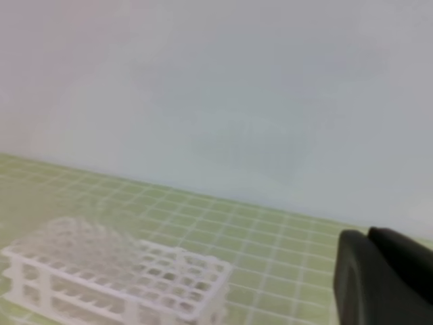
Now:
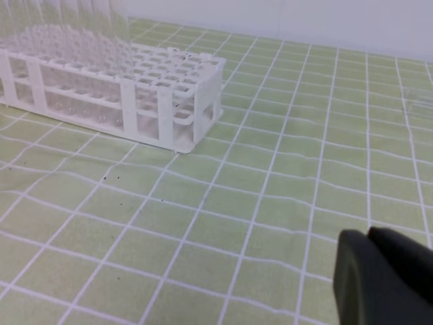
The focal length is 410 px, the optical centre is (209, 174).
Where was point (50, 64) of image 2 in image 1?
[61, 274]
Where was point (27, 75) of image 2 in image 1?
[37, 278]
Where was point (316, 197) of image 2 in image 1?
out of view
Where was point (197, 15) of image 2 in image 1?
[203, 185]
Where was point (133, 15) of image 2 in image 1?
[144, 180]
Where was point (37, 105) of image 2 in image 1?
[42, 307]
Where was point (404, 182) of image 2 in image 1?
out of view
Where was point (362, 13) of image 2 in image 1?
[359, 193]
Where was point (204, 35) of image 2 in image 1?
[210, 206]
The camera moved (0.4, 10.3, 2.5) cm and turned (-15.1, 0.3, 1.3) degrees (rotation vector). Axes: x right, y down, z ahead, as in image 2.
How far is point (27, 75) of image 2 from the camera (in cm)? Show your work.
Match in image 1: (37, 278)
Lens distortion: small
Without the rotation = (37, 278) rotated by (15.1, -0.3, -1.3) degrees = (41, 172)
Shift in y = 172 - 75 = 97 px
Pixels from centre = 172 - 174 = -2 px
Depth = (focal length * move down - pixels from centre * move ahead) / shift = (410 * 10.3 - (-2) * 2.5) / 97 = (4223 - (-5)) / 97 = 4228 / 97 = 43.6 cm
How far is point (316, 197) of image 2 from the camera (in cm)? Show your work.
Match in image 1: out of view, so can't triangulate
Depth by eye ~ 37.2 cm
